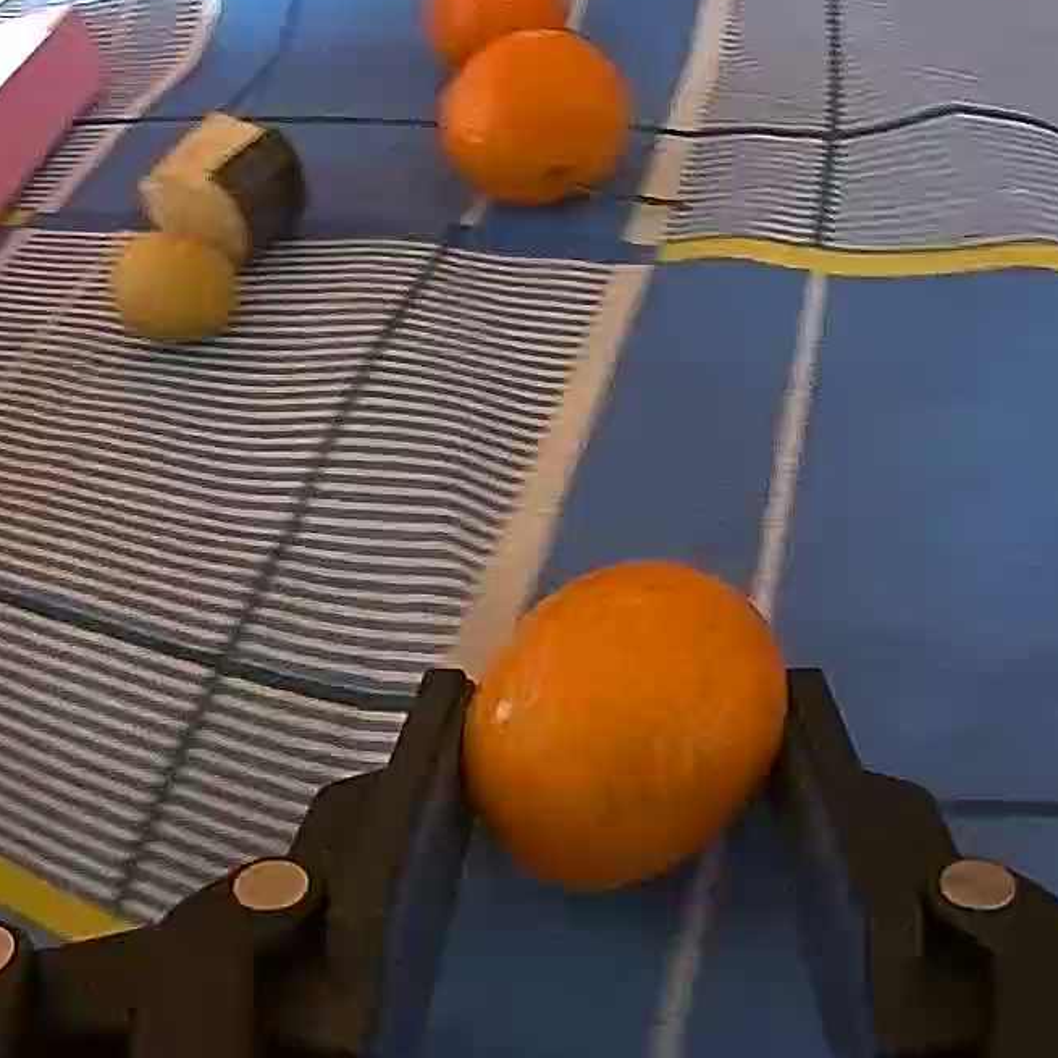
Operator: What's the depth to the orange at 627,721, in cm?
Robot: 9.7
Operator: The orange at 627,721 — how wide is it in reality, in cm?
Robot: 3.8
